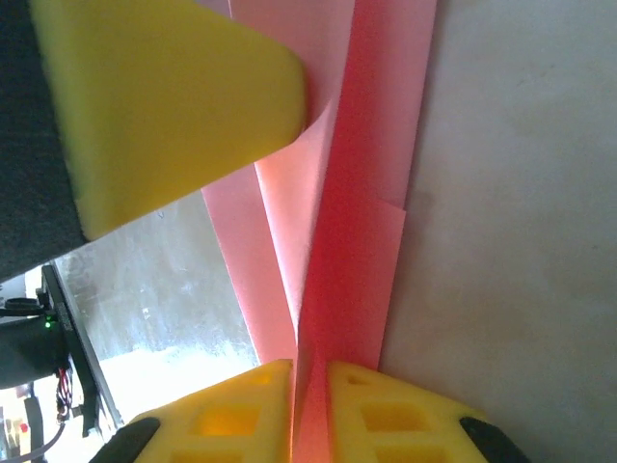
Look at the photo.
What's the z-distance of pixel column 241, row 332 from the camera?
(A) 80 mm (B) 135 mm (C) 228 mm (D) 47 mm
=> B
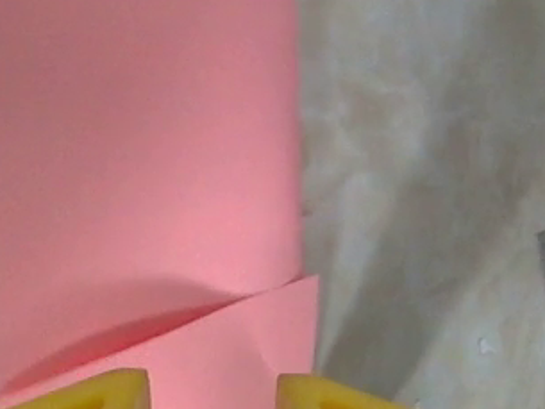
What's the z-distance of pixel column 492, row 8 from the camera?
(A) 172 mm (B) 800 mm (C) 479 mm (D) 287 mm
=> D
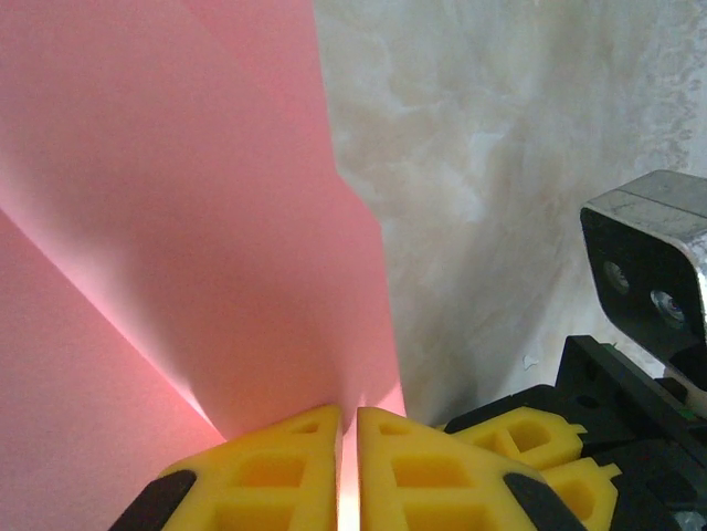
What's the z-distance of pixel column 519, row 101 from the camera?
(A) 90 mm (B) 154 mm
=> B
